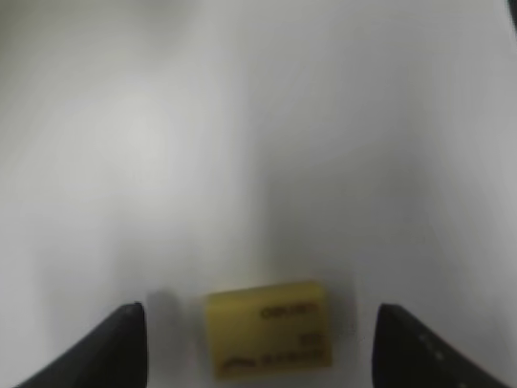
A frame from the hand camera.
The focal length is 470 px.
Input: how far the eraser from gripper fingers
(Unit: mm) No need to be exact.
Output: 4 mm
